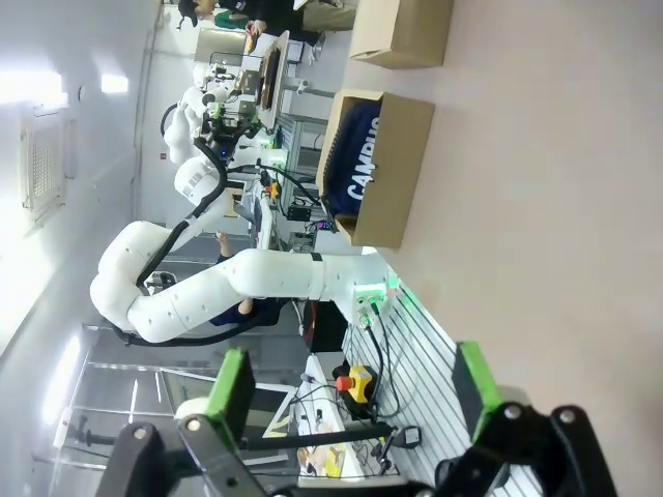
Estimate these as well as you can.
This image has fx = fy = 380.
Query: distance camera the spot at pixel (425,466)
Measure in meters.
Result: 0.692 metres.
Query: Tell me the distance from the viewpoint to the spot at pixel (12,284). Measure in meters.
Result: 1.871 metres.
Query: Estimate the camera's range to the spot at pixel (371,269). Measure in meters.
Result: 0.903 metres.
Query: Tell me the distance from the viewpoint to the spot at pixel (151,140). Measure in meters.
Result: 4.914 metres.
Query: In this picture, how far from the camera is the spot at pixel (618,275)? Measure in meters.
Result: 0.244 metres.
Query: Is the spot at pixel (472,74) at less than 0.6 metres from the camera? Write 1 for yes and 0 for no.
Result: 1
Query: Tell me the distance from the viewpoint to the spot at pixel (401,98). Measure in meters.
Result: 0.497 metres.
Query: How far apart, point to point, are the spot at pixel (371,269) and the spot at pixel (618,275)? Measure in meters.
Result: 0.674 metres.
